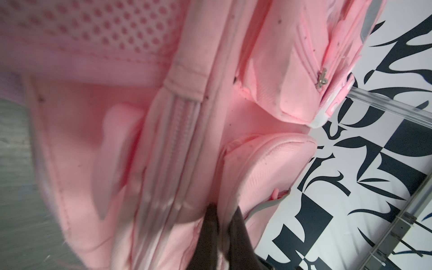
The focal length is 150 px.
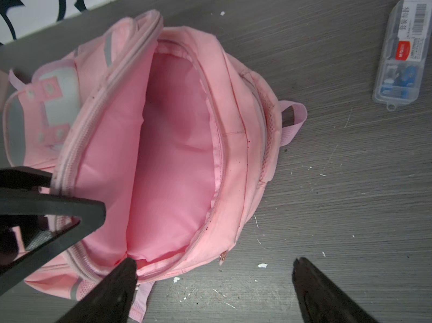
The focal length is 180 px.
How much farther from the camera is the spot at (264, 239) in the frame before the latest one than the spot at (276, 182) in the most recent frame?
0.470 m.
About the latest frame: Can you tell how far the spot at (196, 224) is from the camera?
0.198 m.
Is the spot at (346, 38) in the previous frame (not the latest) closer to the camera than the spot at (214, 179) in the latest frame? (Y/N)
Y.
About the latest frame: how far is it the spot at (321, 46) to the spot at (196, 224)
0.294 m.
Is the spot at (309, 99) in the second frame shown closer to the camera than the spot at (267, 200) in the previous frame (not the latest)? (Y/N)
N.
